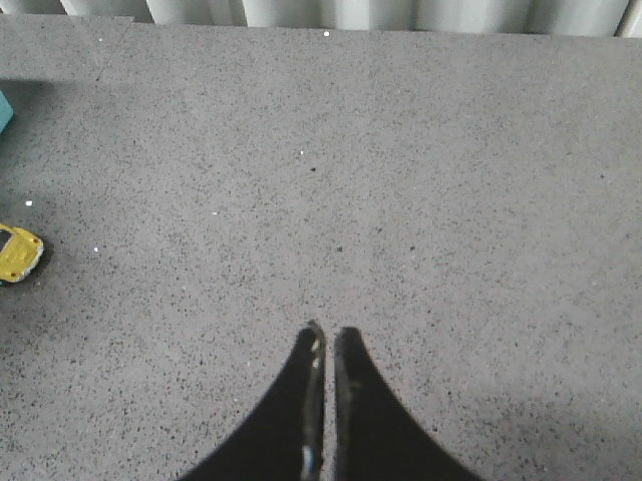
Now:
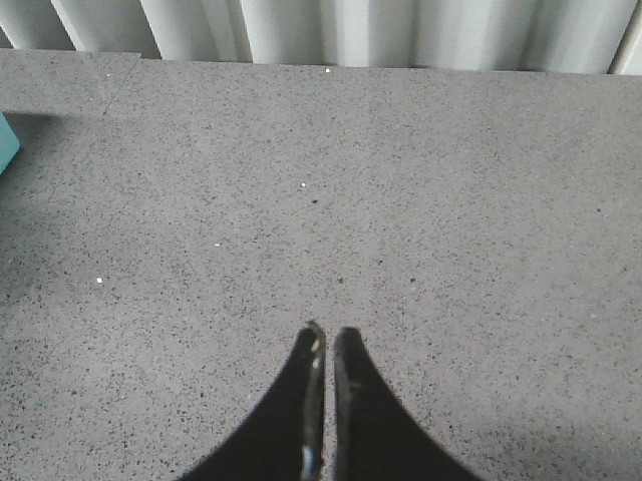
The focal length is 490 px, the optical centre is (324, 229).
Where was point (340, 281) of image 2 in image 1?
[339, 249]
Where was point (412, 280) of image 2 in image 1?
[412, 248]
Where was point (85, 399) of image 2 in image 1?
[85, 367]
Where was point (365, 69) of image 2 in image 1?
[365, 32]
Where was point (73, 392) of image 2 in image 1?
[72, 360]
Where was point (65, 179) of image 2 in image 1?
[59, 148]
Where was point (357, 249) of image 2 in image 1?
[356, 217]
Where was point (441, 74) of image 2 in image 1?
[444, 37]
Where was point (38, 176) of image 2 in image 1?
[31, 145]
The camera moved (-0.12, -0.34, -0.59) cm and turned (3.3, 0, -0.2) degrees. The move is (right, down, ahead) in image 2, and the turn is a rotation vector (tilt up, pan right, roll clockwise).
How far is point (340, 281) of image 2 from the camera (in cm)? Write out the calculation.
In image 1: (339, 249)
Lens distortion: small
With the camera's turn undone = (339, 249) rotated by (-3.3, 0, 0.2) degrees = (339, 277)
Parallax in y = 277 - 281 = -4 px, too small to triangulate
Depth ≈ 41.8 cm
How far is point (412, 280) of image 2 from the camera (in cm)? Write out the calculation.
In image 1: (412, 248)
Lens distortion: small
With the camera's turn undone = (412, 248) rotated by (-3.3, 0, 0.2) degrees = (412, 277)
Parallax in y = 277 - 280 = -3 px, too small to triangulate
Depth ≈ 41.4 cm
